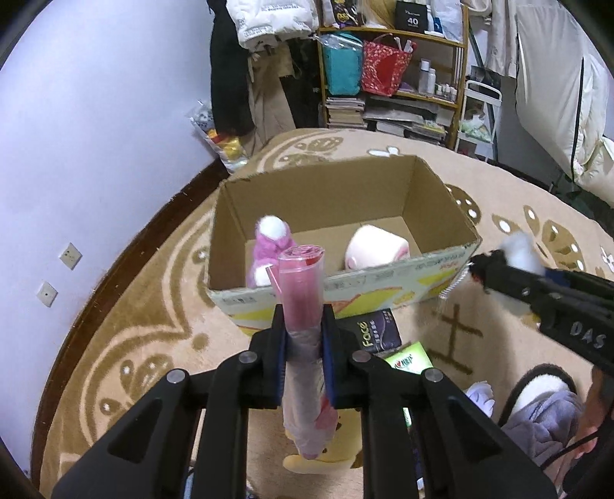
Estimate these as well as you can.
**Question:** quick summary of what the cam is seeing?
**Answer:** A black gripper is holding a pink and white item in front of an open box on a patterned beige cloth, with shelves and hanging clothes behind.

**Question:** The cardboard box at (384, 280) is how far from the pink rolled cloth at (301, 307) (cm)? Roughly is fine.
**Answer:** 11

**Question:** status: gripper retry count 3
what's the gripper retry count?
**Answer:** The gripper retry count is 3.

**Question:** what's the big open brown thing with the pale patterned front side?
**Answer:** It's an open cardboard box.

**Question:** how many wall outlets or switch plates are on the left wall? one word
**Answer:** Two

